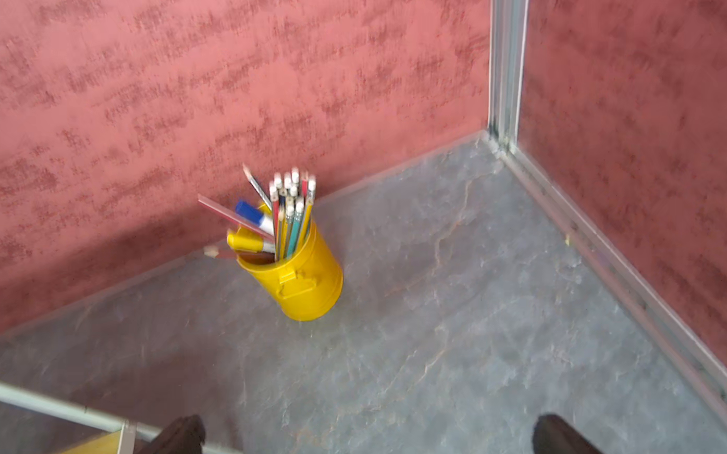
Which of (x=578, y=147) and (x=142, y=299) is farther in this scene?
(x=142, y=299)

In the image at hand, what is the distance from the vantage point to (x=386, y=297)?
432mm

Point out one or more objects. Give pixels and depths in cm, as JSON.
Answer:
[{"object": "yellow metal pencil cup", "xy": [305, 279], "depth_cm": 37.6}]

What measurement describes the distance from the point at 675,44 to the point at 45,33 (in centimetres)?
56.8

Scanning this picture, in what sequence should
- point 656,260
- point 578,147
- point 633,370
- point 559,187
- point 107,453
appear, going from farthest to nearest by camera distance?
point 559,187 → point 578,147 → point 656,260 → point 633,370 → point 107,453

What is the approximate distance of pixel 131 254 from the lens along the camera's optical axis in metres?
0.571

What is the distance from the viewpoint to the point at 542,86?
45.8cm

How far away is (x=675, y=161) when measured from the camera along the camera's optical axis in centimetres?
31.1

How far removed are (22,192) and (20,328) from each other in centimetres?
25.9

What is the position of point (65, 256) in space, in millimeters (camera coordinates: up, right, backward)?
(-44, -461, -539)

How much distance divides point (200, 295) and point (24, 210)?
250 millimetres

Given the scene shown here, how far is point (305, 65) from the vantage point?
1.458 ft

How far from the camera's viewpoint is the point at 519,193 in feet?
1.555

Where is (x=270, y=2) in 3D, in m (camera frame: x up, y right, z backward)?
(0.228, -0.101, -0.390)

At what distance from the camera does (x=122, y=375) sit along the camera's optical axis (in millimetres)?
463

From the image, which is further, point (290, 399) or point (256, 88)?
point (256, 88)

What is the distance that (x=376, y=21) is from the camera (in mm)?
433

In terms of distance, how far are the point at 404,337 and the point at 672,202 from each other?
0.942 feet
